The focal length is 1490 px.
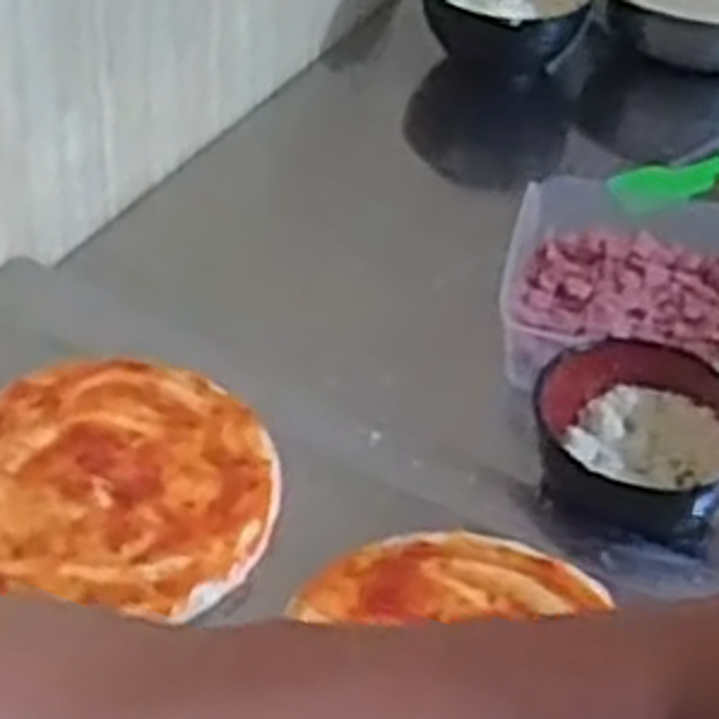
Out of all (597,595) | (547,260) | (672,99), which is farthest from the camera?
(672,99)

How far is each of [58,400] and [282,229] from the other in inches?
17.11

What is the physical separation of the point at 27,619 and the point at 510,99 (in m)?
1.175

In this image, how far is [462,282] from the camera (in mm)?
1341

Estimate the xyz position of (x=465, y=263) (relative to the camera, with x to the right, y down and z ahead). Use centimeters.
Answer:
(9.6, -8.7, 134.9)

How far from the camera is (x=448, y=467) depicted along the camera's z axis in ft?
3.266

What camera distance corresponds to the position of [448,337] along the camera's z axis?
1.313 m

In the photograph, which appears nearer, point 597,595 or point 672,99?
point 597,595

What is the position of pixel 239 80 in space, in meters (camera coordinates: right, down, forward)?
(-0.115, -0.268, 1.416)

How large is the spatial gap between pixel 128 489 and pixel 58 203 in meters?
0.357

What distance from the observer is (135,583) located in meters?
0.845

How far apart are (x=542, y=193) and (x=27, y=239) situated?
40.6 centimetres

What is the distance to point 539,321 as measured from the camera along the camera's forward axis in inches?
45.60

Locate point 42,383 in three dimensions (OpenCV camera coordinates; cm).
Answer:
(-20.3, 1.5, 95.3)

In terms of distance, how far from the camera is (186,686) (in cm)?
32.6

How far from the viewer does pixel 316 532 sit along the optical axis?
34.91 inches

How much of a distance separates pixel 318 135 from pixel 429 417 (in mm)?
471

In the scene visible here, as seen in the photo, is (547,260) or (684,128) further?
(684,128)

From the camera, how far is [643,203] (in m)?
1.245

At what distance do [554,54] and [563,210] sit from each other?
285 mm

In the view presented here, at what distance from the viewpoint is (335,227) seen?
4.416ft

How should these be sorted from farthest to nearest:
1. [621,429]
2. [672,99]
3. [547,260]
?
[672,99]
[547,260]
[621,429]
